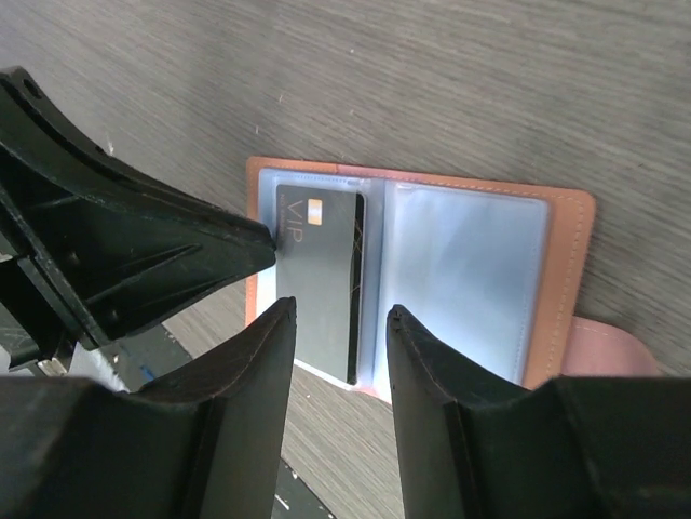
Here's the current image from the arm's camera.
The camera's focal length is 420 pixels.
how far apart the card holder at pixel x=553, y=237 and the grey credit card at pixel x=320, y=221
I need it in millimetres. 96 millimetres.
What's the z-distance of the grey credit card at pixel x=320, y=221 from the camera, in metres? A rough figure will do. 0.19 metres.
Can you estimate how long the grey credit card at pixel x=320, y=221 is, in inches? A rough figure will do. 3 inches.
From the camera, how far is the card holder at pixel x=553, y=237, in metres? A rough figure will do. 0.14 metres.
